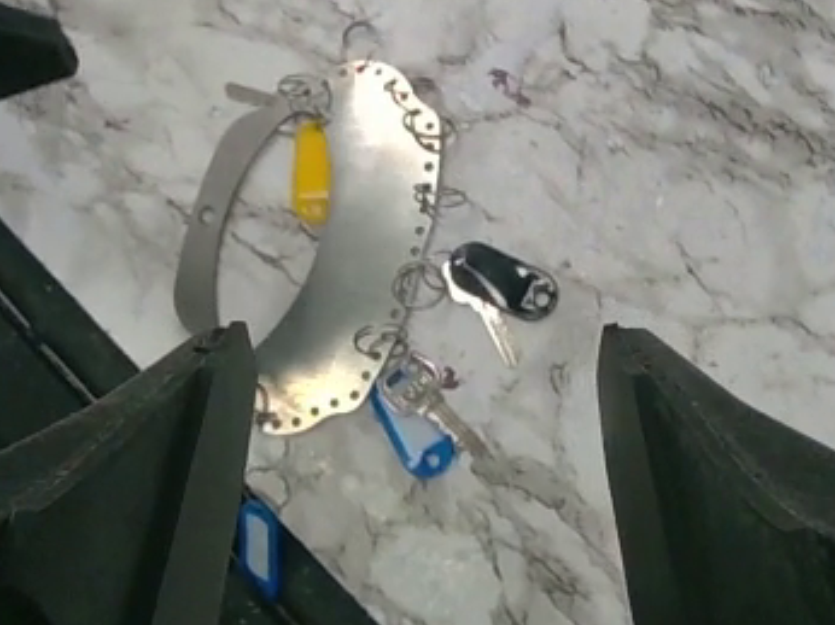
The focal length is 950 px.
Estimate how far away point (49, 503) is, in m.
0.080
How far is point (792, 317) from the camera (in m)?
0.367
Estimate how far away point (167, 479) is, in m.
0.106
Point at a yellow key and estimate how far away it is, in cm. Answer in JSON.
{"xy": [310, 177], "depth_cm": 43.8}
